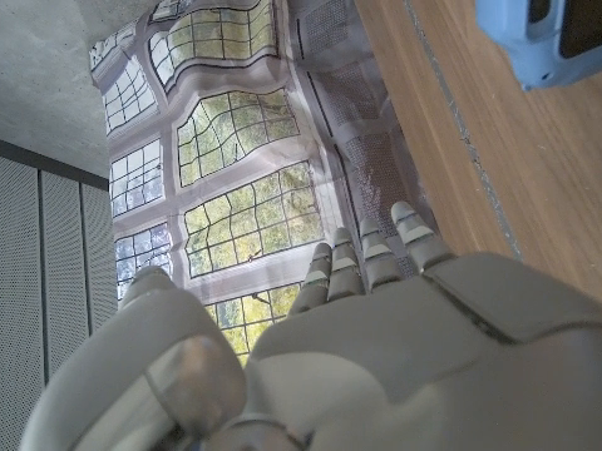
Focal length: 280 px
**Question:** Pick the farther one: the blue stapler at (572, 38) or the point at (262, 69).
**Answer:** The point at (262, 69)

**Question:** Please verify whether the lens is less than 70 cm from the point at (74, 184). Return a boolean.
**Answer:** False

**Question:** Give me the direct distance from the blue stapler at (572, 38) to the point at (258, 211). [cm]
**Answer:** 52.7 cm

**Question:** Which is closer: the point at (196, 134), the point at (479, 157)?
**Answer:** The point at (479, 157)

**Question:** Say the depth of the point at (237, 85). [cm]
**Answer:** 68.7 cm

